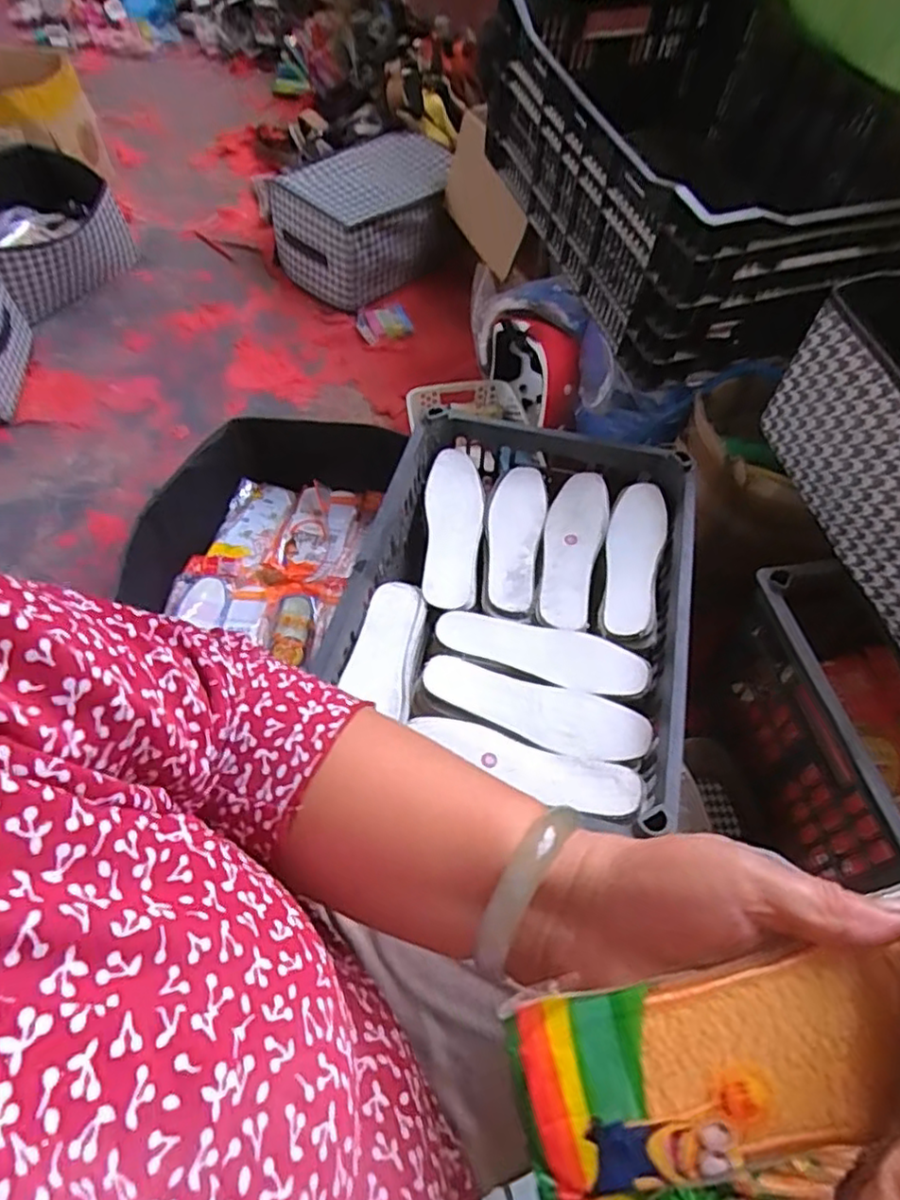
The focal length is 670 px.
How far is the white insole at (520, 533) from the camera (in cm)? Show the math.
Edges: (525, 467), (502, 615)
True size ≈ 17.9 cm
Size in the image = √((525 − 502)² + (615 − 467)²) = 150 px
Distance from the camera = focal length × true size / size in the image = 670 × 17.9 / 150 = 80.0 cm
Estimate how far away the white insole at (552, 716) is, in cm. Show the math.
Edges: (421, 681), (652, 745)
True size ≈ 23.7 cm
Size in the image = √((652 − 421)² + (745 − 681)²) = 240 px
Distance from the camera = focal length × true size / size in the image = 670 × 23.7 / 240 = 66.2 cm
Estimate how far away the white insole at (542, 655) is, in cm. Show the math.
Edges: (435, 628), (651, 678)
True size ≈ 23.6 cm
Size in the image = √((651 − 435)² + (678 − 628)²) = 222 px
Distance from the camera = focal length × true size / size in the image = 670 × 23.6 / 222 = 71.2 cm
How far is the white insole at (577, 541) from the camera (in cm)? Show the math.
Edges: (587, 473), (556, 629)
True size ≈ 18.9 cm
Size in the image = √((587 − 556)² + (629 − 473)²) = 159 px
Distance from the camera = focal length × true size / size in the image = 670 × 18.9 / 159 = 79.6 cm
